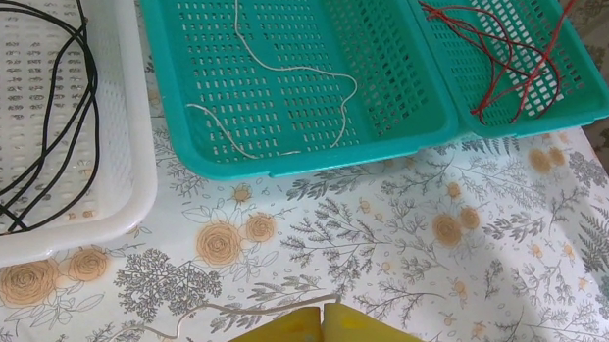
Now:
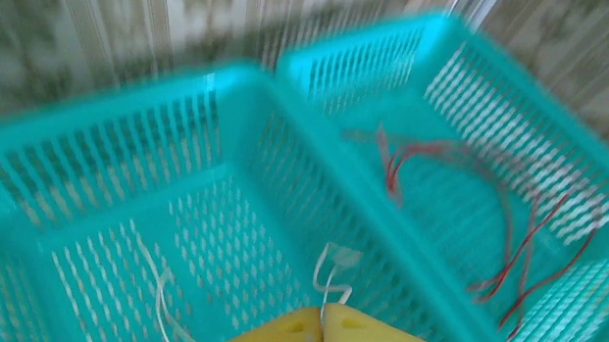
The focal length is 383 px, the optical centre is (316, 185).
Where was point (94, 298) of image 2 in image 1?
[192, 6]
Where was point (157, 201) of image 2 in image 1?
out of view
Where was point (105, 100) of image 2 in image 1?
out of view
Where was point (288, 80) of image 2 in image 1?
out of view
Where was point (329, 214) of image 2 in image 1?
[365, 1]
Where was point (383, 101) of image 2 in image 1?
out of view
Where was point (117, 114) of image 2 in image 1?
out of view
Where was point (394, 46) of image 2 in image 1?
out of view
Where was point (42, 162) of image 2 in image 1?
out of view
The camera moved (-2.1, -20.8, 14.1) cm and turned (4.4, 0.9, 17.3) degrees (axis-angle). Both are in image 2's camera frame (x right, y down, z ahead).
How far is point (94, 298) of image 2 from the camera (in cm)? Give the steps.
Same point in image 1: (192, 6)
Lens distortion: small
With the camera's turn undone = (192, 6) rotated by (-4.4, -0.9, -17.3) degrees = (147, 83)
Disparity in y = 83 − 298 = -215 px
Pixels from centre = 83 − 185 = -102 px
Depth = (focal length × move down − pixels from centre × move ahead) / disparity = (383 × (-20.8) − (-102) × 14.1) / (-215) = (-7966.4 − (-1438.2)) / (-215) = -6528.2 / (-215) = 30.4 cm
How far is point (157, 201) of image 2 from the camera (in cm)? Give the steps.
Same point in image 1: out of view, so can't triangulate
Estimated depth ≈ 35.3 cm
